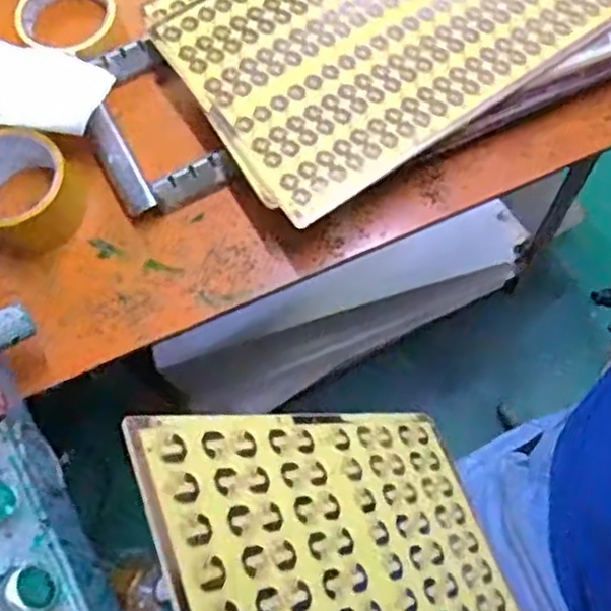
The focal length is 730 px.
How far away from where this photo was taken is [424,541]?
0.40 m

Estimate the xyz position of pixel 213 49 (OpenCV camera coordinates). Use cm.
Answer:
(-7.7, -22.6, 64.9)

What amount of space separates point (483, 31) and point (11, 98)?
41.3 centimetres

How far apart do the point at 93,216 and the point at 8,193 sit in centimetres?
7.5

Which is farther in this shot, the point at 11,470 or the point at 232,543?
the point at 11,470

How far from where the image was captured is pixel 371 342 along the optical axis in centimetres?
117.7

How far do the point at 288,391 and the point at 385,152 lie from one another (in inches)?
24.98

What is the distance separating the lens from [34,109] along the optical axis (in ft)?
2.10

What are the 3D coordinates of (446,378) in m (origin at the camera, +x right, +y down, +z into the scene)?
(0.240, 0.118, 1.207)

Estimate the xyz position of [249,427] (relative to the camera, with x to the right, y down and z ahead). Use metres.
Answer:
(-0.024, 0.057, 0.357)

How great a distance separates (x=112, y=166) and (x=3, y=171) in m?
0.10

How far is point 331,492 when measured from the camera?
37.0 centimetres

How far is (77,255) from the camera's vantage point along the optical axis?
2.175 feet

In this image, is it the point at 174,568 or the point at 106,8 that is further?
the point at 106,8

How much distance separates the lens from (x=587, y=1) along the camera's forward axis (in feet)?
2.09

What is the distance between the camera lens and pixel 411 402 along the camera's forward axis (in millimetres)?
1220

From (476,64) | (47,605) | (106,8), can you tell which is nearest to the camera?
(47,605)

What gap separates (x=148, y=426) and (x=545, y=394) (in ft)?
3.31

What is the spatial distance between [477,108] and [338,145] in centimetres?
12.7

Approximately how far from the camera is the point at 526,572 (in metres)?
0.44

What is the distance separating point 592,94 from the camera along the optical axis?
0.66 m

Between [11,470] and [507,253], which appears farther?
[507,253]

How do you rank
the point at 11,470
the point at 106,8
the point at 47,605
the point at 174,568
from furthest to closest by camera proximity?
the point at 106,8, the point at 11,470, the point at 47,605, the point at 174,568
